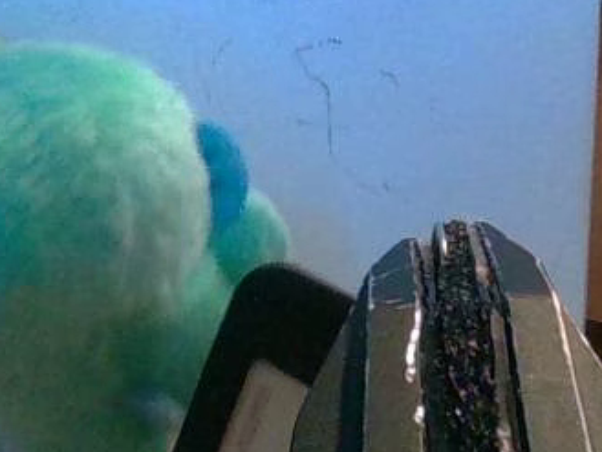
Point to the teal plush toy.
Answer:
(28, 260)

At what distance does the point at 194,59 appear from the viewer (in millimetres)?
180

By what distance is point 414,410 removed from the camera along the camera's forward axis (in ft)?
0.23

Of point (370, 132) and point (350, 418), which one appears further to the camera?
point (370, 132)

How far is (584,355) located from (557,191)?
255mm

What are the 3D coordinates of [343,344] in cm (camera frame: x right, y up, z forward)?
(0.5, -1.3, 8.1)

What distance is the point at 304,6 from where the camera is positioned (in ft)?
0.66

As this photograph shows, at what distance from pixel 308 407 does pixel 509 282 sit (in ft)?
0.09

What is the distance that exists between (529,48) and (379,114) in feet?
0.27

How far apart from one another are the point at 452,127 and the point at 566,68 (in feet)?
0.23

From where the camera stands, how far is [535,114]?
0.29 metres

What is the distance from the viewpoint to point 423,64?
240 mm

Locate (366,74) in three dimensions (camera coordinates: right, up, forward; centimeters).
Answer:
(2.0, 4.6, 22.3)

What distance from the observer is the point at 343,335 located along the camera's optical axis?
82mm

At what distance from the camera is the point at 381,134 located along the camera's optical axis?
235mm

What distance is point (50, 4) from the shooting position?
0.15m
